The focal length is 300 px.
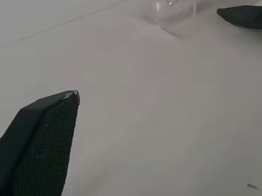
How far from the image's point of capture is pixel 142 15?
306 mm

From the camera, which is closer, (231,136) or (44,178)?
(44,178)

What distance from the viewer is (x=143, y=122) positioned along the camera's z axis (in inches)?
7.84

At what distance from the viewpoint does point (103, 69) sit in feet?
0.788

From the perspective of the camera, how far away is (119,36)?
277 mm

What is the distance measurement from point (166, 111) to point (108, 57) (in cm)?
7.7

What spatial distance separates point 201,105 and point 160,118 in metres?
0.033

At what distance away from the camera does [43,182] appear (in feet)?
0.246

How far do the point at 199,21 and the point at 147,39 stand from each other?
2.56 inches

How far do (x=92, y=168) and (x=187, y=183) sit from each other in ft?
0.178

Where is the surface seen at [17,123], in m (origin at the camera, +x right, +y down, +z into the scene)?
(-0.028, 0.006, 0.076)

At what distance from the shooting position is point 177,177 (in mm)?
169

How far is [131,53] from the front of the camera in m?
0.257

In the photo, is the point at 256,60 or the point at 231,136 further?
the point at 256,60

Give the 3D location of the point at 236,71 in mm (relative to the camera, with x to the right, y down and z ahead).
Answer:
(88, -22, 240)

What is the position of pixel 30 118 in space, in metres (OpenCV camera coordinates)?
(-0.025, 0.005, 0.077)

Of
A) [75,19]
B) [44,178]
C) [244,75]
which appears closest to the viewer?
[44,178]

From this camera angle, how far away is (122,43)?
26.9 cm

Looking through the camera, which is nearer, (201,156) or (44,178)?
(44,178)

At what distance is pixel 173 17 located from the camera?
0.296m

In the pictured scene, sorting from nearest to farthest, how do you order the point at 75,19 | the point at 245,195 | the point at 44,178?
the point at 44,178 < the point at 245,195 < the point at 75,19

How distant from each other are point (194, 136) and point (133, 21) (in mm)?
153

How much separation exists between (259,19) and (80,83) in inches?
6.94
